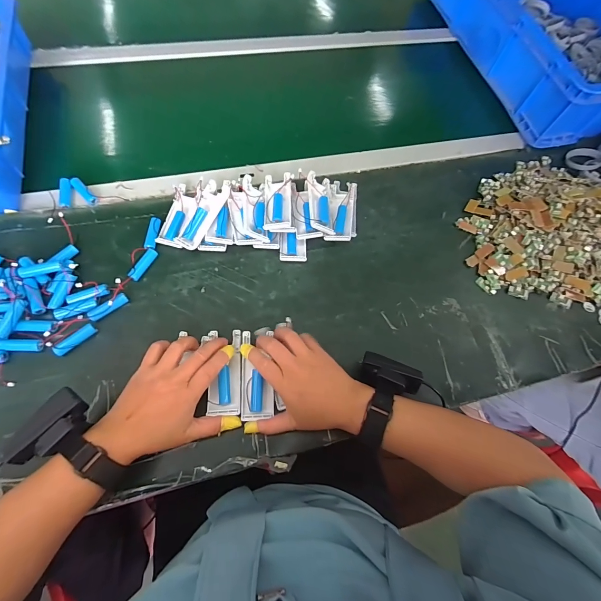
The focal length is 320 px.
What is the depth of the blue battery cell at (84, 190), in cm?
48.3
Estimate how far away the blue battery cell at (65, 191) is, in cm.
47.5
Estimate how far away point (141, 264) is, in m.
0.443
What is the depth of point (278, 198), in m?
0.465
